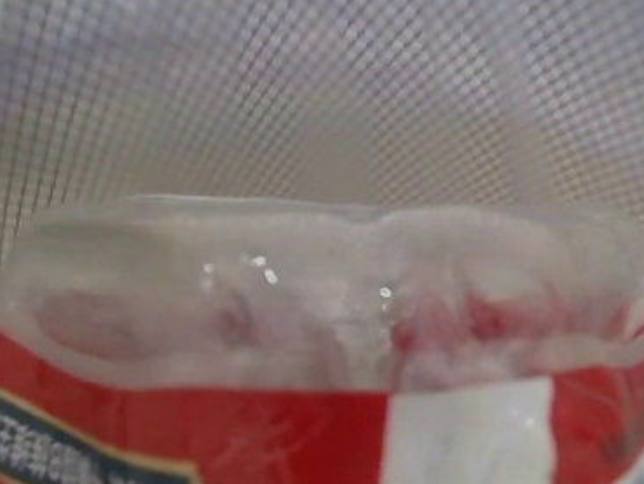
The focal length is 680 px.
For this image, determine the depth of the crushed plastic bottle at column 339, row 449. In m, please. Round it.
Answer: 0.05 meters
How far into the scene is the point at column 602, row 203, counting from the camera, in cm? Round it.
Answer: 15 centimeters
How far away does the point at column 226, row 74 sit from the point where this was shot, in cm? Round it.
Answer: 15 centimeters
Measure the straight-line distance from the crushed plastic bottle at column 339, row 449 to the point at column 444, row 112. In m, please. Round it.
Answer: 0.11 meters
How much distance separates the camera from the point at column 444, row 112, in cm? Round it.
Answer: 15 centimeters
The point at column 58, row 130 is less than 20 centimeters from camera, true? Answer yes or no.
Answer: yes
